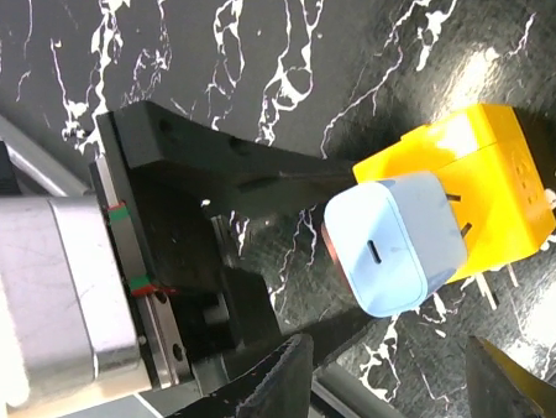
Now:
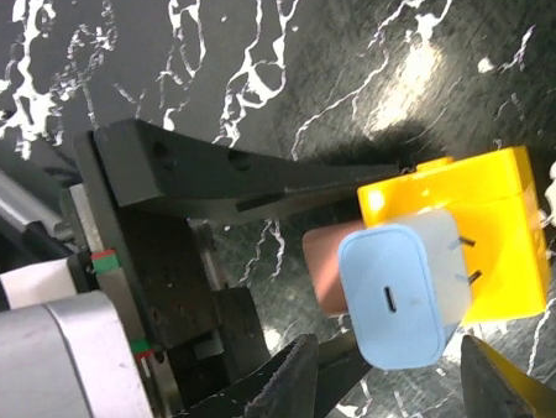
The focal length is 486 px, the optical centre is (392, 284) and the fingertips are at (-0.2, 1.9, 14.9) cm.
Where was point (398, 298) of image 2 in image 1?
[381, 249]
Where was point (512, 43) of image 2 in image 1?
[516, 31]
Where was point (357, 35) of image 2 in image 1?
[374, 36]
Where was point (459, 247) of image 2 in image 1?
[447, 204]
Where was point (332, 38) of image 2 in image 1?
[353, 41]
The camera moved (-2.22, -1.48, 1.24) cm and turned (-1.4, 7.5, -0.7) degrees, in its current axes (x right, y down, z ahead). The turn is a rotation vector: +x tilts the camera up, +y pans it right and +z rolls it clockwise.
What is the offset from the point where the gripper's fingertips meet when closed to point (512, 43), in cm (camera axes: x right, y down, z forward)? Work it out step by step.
Same point in image 1: (516, 31)
Lens distortion: small
With the camera's turn undone = (516, 31) rotated by (1.4, -7.5, 0.7) degrees = (454, 23)
Disparity in x = 454 - 512 = -58 px
Pixels from centre = 454 - 392 = 62 px
Depth = (focal length * move right - pixels from centre * move ahead) / disparity = (486 * (-2.22) - 62 * 1.24) / (-58) = (-1078.92 - 76.88) / (-58) = -1155.8 / (-58) = 19.9 cm
Right of the camera = (x - centre x) * depth / focal length = (512 - 392) * 19.9 / 486 = 4.9 cm
Down from the camera = (y - centre y) * depth / focal length = (43 - 284) * 19.9 / 486 = -9.9 cm
Offset = (right, down, depth) - fingertips = (4.9, -9.9, 19.9) - (-0.2, 1.9, 14.9) = (5.1, -11.8, 5.0) cm
Is that point where the fingertips would close? no
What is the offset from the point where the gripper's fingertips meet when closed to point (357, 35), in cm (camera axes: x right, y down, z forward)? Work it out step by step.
Same point in image 1: (374, 36)
Lens distortion: small
With the camera's turn undone = (374, 36) rotated by (1.4, -7.5, 0.7) degrees = (312, 17)
Disparity in x = 312 - 357 = -45 px
Pixels from centre = 312 - 392 = -80 px
Depth = (focal length * move right - pixels from centre * move ahead) / disparity = (486 * (-2.22) - (-80) * 1.24) / (-45) = (-1078.92 - (-99.2)) / (-45) = -979.72 / (-45) = 21.8 cm
Right of the camera = (x - centre x) * depth / focal length = (357 - 392) * 21.8 / 486 = -1.6 cm
Down from the camera = (y - centre y) * depth / focal length = (35 - 284) * 21.8 / 486 = -11.2 cm
Offset = (right, down, depth) - fingertips = (-1.6, -11.2, 21.8) - (-0.2, 1.9, 14.9) = (-1.4, -13.1, 6.9) cm
Is that point where the fingertips would close? no
